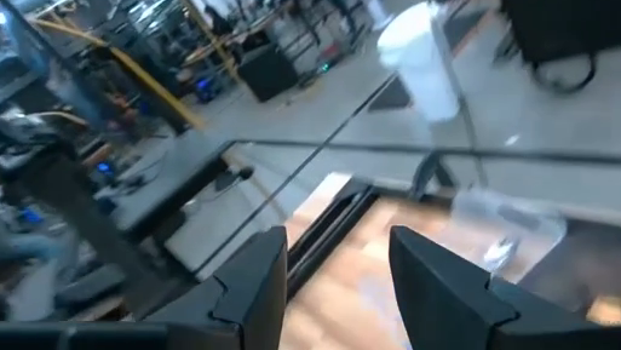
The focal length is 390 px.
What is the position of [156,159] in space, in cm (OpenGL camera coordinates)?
(-48.6, 5.0, -123.8)

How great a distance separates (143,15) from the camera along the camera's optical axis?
497.7cm

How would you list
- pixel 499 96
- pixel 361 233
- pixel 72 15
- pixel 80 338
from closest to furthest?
pixel 80 338, pixel 361 233, pixel 499 96, pixel 72 15

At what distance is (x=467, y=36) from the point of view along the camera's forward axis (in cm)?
318.2

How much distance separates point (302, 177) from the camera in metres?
2.90

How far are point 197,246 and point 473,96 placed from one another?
2.16 m

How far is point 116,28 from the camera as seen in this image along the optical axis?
16.372ft

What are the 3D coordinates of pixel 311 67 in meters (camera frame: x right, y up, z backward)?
(0.014, 1.315, -4.798)

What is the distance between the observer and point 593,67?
6.379 ft

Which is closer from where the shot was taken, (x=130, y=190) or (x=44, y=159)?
(x=44, y=159)

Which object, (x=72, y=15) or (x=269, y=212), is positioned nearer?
(x=269, y=212)

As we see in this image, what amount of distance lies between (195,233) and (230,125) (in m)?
2.23

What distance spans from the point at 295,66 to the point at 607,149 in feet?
12.50

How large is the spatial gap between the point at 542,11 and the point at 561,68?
12.79 inches

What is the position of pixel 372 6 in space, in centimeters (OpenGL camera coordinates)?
(76.0, 207.3, -482.9)

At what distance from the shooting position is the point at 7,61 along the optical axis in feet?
15.84

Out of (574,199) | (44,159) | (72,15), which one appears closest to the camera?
(44,159)

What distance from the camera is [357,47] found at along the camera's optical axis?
15.264 feet

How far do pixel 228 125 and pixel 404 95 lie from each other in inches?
107.00

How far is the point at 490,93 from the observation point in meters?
2.37

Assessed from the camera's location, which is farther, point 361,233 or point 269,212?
point 269,212

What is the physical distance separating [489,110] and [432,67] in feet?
1.34

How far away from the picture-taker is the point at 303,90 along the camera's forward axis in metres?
4.56
